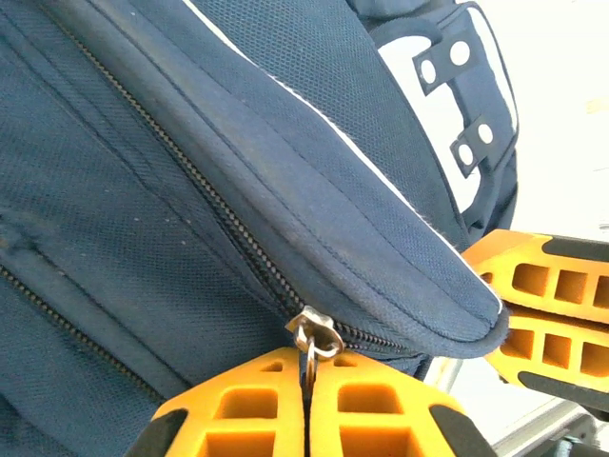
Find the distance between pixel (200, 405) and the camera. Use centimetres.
6.5 centimetres
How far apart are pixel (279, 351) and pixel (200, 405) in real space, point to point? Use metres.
0.024 metres
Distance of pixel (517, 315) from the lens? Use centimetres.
12.4 centimetres
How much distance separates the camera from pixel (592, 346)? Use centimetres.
11.6 centimetres
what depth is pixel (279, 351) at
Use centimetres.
8.6 centimetres
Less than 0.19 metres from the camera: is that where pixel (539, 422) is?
no
